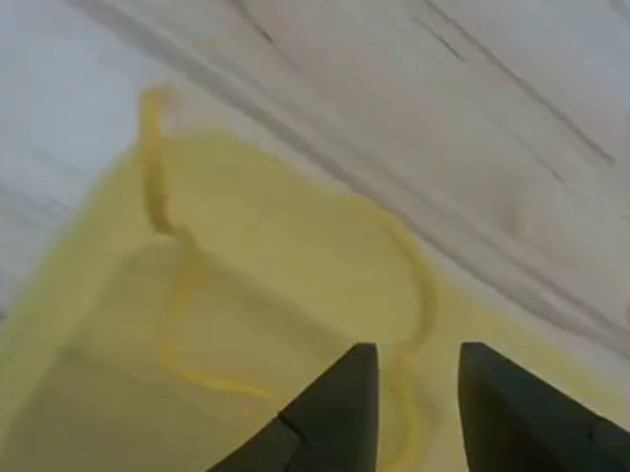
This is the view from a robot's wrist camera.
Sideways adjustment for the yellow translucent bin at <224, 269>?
4.9 centimetres to the left
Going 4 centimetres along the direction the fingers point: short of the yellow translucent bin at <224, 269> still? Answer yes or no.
yes
